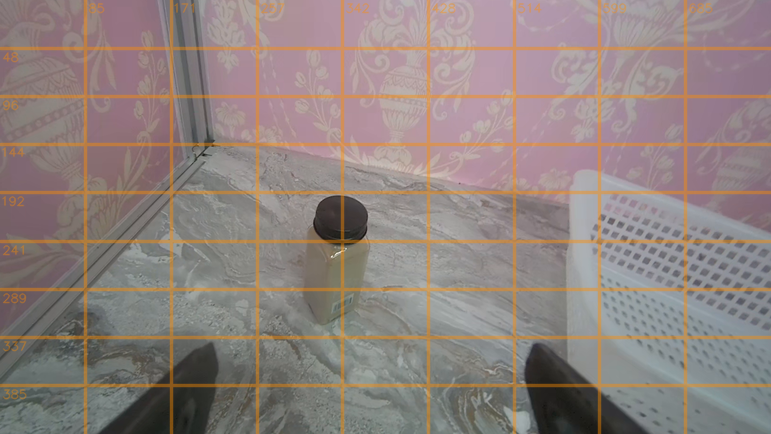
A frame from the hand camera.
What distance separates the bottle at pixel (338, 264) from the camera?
Its depth is about 25.2 cm.
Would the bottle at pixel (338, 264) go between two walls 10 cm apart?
yep
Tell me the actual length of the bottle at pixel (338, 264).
It comes to about 11.1 cm.
